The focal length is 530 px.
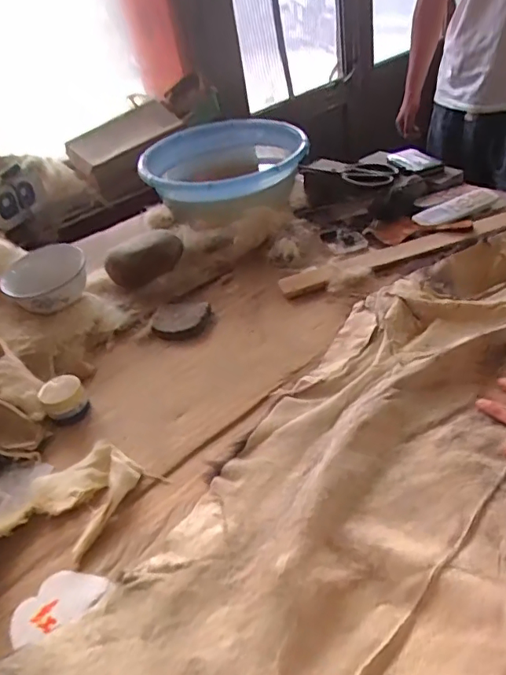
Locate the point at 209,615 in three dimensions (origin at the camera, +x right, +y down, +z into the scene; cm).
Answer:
(-3.6, 23.2, 44.0)

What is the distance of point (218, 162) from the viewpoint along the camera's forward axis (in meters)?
1.242

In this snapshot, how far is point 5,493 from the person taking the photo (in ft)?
1.991

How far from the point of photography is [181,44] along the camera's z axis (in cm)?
147.8

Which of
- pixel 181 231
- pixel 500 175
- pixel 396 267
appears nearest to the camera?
pixel 396 267

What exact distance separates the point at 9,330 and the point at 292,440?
19.13 inches

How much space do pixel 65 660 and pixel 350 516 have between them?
27.2 cm

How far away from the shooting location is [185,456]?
2.040ft

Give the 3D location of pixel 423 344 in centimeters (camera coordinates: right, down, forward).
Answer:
(22.1, 1.0, 68.4)

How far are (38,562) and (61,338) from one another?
35.9 cm

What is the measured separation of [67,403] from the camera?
2.253 ft

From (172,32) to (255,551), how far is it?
143.4 centimetres

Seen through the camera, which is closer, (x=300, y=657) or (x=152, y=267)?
(x=300, y=657)

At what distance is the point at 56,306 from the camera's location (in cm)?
84.5

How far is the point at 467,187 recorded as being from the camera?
1.006 metres

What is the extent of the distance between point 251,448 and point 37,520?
24.4 cm

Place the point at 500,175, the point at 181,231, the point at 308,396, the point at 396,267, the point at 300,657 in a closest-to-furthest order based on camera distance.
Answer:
the point at 300,657 < the point at 308,396 < the point at 396,267 < the point at 181,231 < the point at 500,175

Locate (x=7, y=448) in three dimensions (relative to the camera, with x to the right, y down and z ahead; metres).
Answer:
(-0.302, 0.136, 0.648)

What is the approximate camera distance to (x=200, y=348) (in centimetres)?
78.7

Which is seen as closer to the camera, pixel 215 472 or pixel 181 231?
pixel 215 472

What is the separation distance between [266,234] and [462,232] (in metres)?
0.337

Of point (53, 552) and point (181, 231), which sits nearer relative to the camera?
point (53, 552)

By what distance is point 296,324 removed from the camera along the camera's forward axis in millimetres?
790
